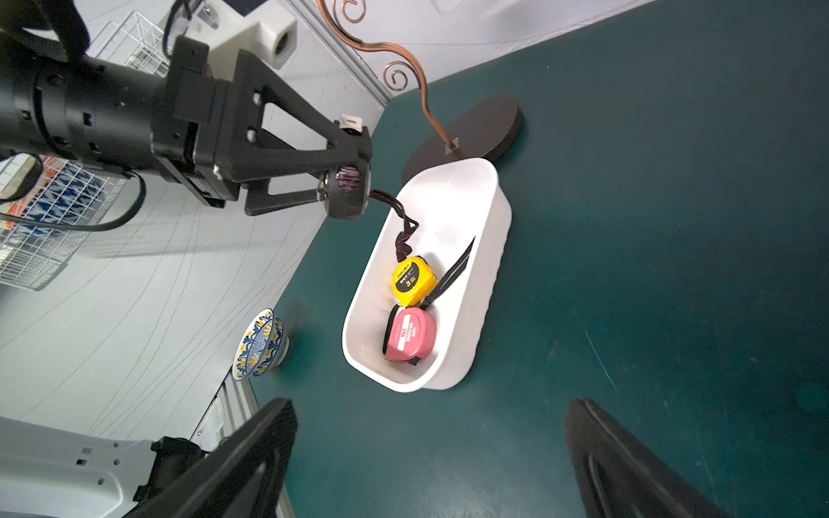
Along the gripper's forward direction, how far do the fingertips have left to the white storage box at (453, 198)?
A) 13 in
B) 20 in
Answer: A) 13 in
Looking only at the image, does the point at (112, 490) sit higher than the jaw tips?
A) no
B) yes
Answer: A) no
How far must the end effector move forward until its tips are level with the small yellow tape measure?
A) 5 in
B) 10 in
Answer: B) 10 in
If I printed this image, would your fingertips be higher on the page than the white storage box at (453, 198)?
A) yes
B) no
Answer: B) no
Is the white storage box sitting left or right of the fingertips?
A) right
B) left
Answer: A) right
